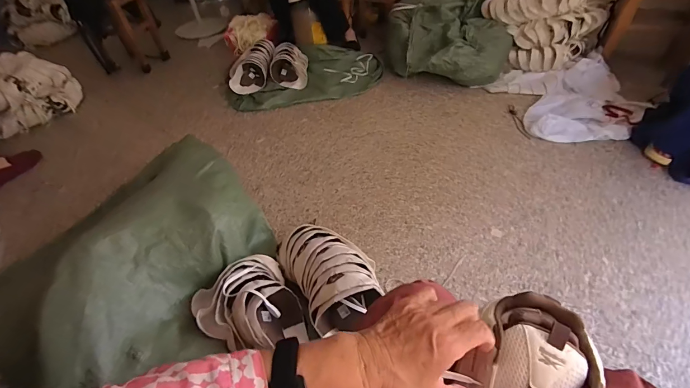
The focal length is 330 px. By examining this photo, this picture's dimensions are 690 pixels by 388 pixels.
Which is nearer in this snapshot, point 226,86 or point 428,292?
point 428,292

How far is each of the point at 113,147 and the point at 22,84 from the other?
501 millimetres

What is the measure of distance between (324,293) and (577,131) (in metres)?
1.21

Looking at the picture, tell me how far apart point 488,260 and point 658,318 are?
0.41 m

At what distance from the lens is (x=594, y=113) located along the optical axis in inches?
52.99

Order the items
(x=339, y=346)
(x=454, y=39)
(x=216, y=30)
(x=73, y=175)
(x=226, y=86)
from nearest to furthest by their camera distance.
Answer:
(x=339, y=346) < (x=73, y=175) < (x=454, y=39) < (x=226, y=86) < (x=216, y=30)

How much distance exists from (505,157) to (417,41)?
74.7cm

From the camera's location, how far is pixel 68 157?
4.137 ft

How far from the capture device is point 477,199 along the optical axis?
111.3cm

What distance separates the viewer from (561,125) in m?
1.32

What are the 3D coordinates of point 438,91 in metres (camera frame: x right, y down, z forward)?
(0.455, -0.496, 1.593)

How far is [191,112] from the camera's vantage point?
5.171 feet

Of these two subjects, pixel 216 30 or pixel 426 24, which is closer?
pixel 426 24

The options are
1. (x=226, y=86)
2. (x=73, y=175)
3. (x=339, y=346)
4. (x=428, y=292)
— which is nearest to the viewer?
(x=339, y=346)

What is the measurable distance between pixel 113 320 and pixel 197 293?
0.17 metres

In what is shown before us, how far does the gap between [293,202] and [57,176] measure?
2.902ft

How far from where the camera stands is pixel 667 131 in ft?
3.74

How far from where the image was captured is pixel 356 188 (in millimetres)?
1183

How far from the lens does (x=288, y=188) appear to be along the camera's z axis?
120.2 cm

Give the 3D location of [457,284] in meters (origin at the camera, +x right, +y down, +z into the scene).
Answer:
(0.312, 0.251, 0.912)

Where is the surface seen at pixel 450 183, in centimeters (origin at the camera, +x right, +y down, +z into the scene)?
(37.6, -3.9, 117.1)

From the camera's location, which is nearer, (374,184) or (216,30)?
(374,184)

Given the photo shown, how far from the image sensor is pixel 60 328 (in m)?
0.63
